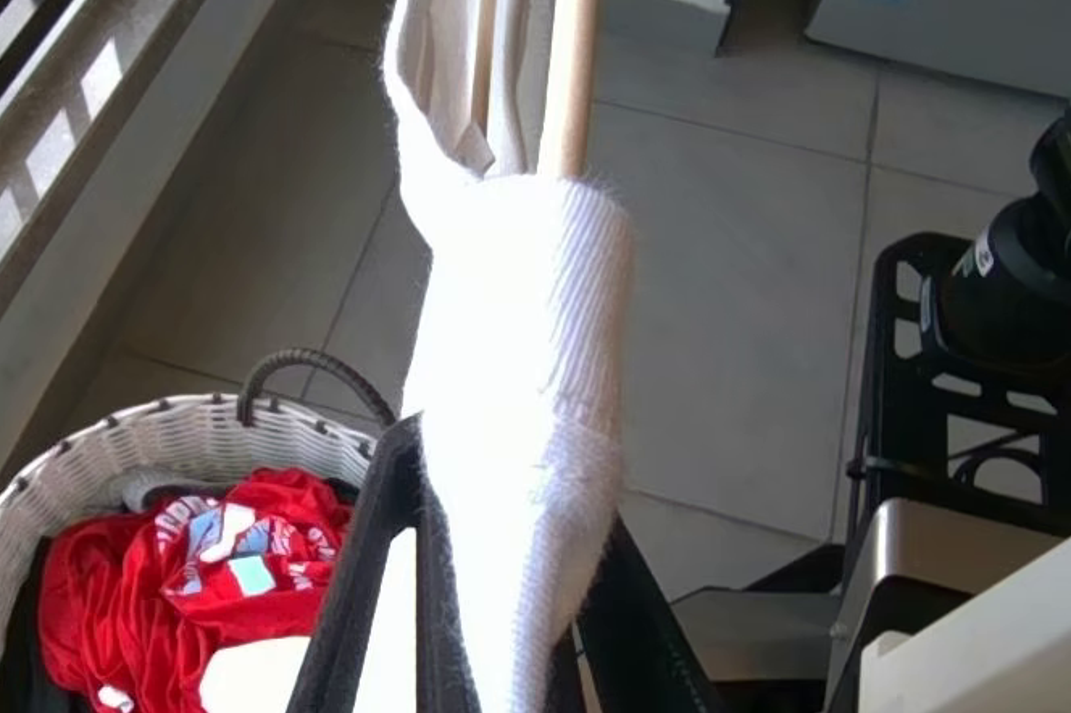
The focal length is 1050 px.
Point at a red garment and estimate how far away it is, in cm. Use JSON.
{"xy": [168, 589], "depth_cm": 70.7}
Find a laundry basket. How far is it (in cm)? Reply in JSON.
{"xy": [205, 436], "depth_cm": 79.9}
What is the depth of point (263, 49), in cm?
141.5
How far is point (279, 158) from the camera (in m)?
1.352
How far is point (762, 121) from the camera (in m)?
1.436
